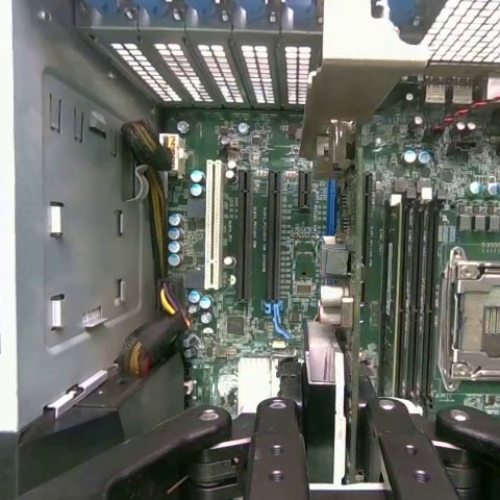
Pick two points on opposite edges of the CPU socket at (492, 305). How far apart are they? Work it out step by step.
Real size ~ 8.2 cm
Edge pixels: (491, 380), (494, 263)
Size in pixels = sqrt((494 - 491)**2 + (380 - 263)**2) = 117 px
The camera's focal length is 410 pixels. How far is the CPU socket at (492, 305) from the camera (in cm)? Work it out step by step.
Distance from the camera = focal length * real size / size in pixels = 410 * 8.2 / 117 = 28.7 cm
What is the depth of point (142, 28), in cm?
17.2
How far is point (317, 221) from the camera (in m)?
0.283
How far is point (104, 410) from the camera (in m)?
0.172
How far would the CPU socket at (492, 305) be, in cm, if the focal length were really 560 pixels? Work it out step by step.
Distance from the camera = focal length * real size / size in pixels = 560 * 8.2 / 117 = 39.2 cm
